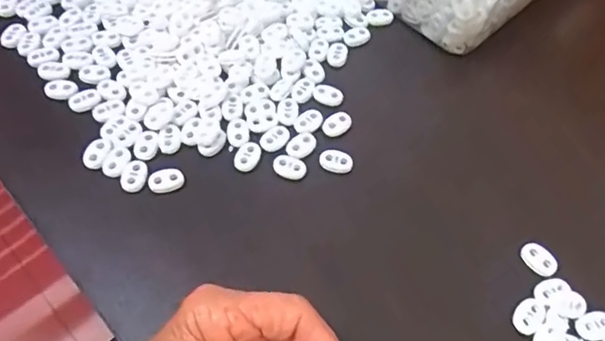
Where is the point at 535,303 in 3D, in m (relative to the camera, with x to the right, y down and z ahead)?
(0.139, 0.079, 0.312)

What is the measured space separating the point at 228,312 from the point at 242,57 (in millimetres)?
219

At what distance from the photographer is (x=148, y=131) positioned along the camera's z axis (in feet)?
1.190

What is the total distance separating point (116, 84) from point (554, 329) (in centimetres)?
33.4

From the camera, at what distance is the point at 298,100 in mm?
387

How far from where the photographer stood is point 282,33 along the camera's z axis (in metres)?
0.412

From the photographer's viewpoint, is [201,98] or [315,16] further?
[315,16]

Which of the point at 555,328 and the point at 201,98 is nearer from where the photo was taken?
the point at 555,328

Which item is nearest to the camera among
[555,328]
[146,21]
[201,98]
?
[555,328]

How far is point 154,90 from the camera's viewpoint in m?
0.379

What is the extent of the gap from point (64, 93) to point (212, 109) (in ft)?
0.363

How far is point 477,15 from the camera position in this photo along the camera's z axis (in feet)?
1.278

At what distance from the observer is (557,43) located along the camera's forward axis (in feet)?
1.486

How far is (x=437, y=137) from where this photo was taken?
0.393 meters

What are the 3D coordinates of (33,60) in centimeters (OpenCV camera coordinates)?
(-20.4, -8.3, 39.7)

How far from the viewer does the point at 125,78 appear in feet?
1.279

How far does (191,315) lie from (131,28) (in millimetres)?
263

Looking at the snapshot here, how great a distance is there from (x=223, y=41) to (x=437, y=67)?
0.564 feet

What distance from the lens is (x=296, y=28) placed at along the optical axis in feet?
1.369

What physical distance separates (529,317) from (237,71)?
257 mm

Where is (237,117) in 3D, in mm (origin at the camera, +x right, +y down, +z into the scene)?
(-47, -38, 375)

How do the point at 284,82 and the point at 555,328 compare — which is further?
the point at 284,82

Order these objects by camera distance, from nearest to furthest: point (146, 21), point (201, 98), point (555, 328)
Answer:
point (555, 328)
point (201, 98)
point (146, 21)
